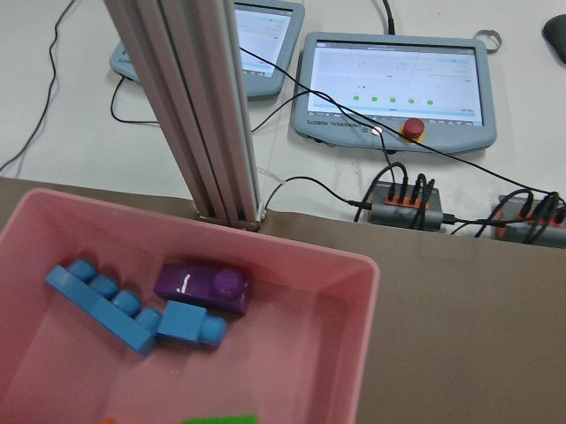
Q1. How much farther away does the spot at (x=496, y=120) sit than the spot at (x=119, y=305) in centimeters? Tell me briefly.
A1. Estimated 25.2 centimetres.

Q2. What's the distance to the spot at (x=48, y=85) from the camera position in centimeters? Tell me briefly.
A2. Close to 68.0 centimetres.

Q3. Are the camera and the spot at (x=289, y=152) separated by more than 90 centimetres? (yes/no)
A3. No.

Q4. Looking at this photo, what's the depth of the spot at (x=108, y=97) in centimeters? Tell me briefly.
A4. About 67.0 centimetres.

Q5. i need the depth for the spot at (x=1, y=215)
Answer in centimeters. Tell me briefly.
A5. 45.8 centimetres, roughly.

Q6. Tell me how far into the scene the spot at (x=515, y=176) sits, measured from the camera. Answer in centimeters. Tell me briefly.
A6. Approximately 61.4 centimetres.

